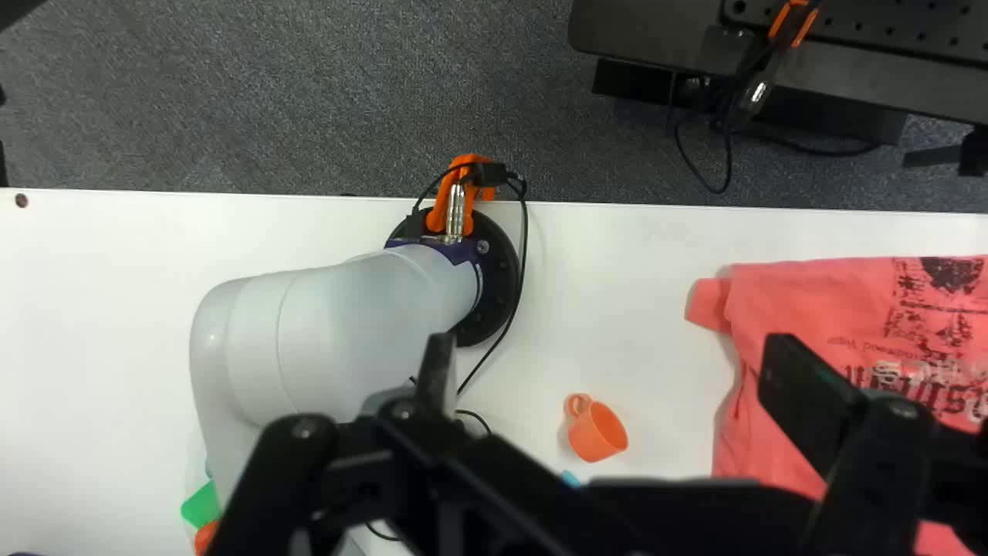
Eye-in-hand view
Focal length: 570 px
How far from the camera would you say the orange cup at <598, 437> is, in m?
About 0.58 m from the camera.

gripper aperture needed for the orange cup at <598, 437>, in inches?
About 2 in across.

